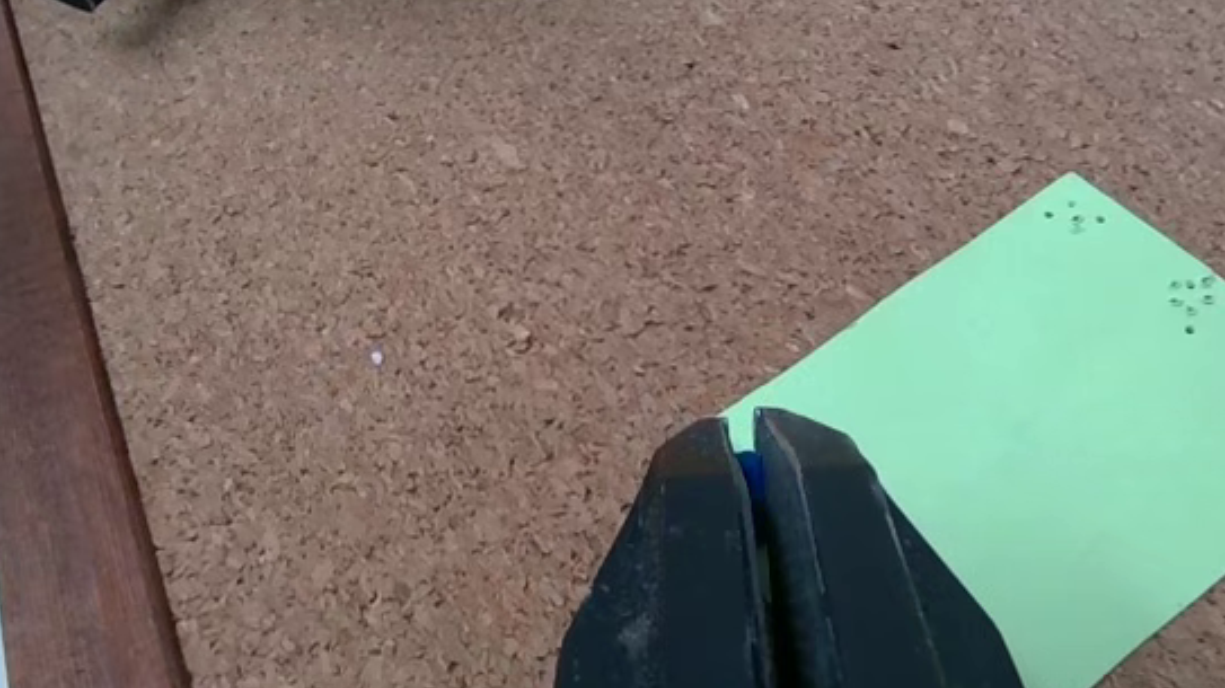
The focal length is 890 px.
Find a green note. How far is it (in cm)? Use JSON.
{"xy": [1093, 422], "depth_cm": 11.0}
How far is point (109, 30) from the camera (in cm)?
18.4
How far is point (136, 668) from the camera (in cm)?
10.3
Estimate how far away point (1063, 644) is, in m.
0.095
